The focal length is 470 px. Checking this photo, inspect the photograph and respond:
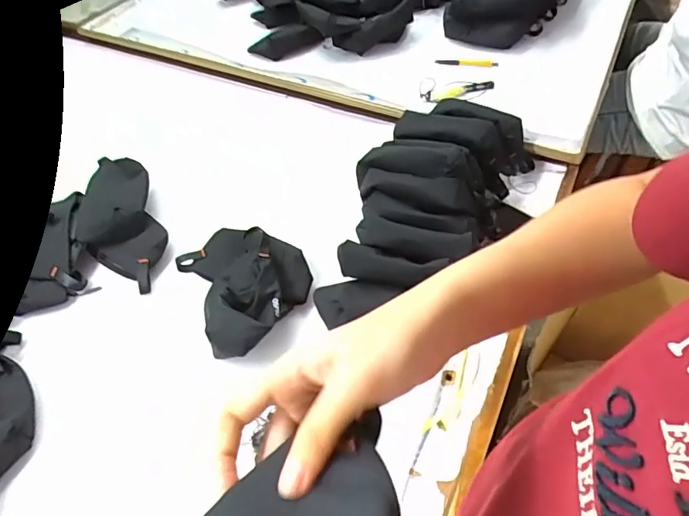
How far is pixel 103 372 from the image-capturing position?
0.657 meters

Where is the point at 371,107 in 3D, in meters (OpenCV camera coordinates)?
(0.053, -0.296, 0.936)

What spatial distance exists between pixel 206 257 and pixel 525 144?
57.2 cm

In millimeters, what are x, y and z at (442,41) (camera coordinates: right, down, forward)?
(214, -471, 1030)

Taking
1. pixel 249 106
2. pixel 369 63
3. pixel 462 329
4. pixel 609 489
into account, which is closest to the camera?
pixel 609 489

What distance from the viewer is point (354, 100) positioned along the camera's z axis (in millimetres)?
945

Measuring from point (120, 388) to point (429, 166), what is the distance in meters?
0.531

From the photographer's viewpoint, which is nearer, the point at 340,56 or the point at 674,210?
the point at 674,210

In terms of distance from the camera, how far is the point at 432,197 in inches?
26.66

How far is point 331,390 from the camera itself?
22.9 cm

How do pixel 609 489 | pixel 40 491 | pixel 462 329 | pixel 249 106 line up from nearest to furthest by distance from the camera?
pixel 609 489, pixel 462 329, pixel 40 491, pixel 249 106

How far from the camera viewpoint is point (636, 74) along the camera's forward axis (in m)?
1.085

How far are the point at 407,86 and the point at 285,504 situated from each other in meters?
0.824

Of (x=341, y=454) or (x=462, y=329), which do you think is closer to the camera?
(x=341, y=454)

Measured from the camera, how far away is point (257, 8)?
117.6 cm

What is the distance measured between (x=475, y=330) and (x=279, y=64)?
88.5 centimetres

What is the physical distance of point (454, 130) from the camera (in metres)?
0.740

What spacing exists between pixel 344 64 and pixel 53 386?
78.1 centimetres

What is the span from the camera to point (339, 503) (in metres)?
0.197

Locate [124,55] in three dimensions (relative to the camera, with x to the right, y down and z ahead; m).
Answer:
(-0.541, -0.499, 1.169)

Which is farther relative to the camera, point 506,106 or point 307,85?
point 506,106

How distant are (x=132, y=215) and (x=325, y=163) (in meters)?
0.486

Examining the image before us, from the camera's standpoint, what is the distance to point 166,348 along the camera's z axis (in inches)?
26.59
